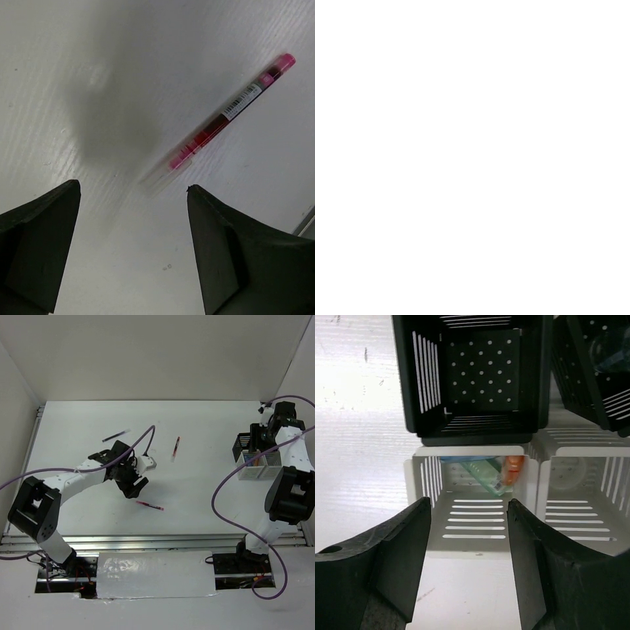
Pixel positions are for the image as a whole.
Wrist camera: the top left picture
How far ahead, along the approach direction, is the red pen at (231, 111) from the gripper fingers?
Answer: about 61 millimetres
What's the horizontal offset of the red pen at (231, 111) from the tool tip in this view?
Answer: right 69 millimetres
